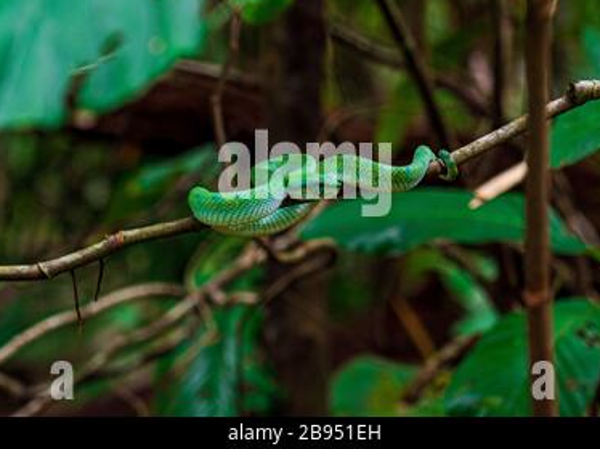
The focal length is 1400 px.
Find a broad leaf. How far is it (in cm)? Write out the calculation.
Pixel: (430, 223)
Opposite edges: (308, 223), (584, 246)
Span in the image = √((584 − 308)² + (246 − 223)²) = 277 px
True span ≈ 23.0 cm
Depth = focal length × true span / span in the image = 1400 × 23.0 / 277 = 116.2 cm
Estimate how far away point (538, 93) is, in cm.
89.6
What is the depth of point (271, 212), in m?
0.929
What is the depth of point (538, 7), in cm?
89.8
